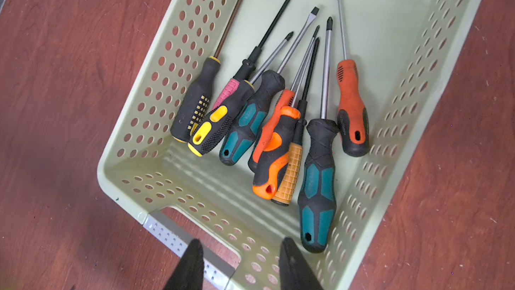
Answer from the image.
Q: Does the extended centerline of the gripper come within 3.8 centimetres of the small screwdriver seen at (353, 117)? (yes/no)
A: no
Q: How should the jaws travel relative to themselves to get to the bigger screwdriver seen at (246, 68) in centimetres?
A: 0.1 to the left / 1.8 up / 19.1 forward
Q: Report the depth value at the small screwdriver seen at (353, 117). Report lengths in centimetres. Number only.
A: 21.3
